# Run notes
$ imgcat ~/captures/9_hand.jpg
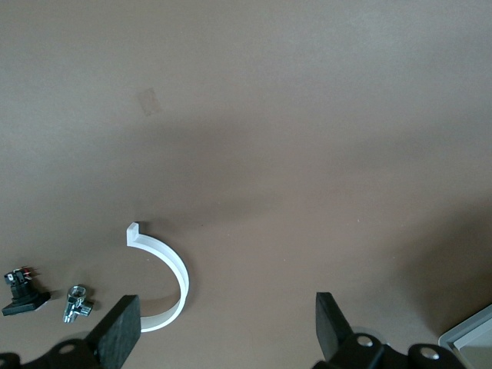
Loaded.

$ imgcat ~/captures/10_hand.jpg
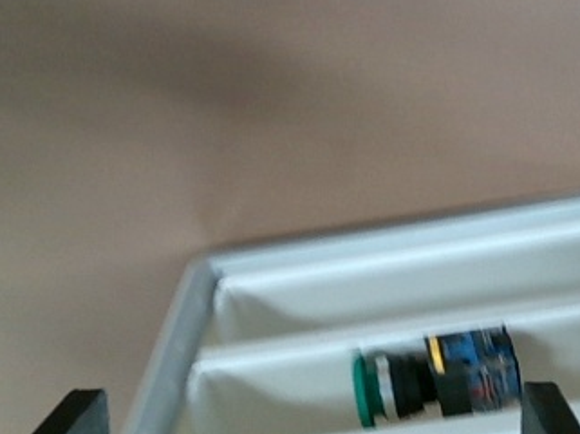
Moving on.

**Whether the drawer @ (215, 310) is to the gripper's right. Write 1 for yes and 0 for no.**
0

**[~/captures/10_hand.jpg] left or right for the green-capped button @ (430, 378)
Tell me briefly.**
Right for the green-capped button @ (430, 378).

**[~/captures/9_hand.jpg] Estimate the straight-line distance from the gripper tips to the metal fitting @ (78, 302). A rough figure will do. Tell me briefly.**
39 cm away.

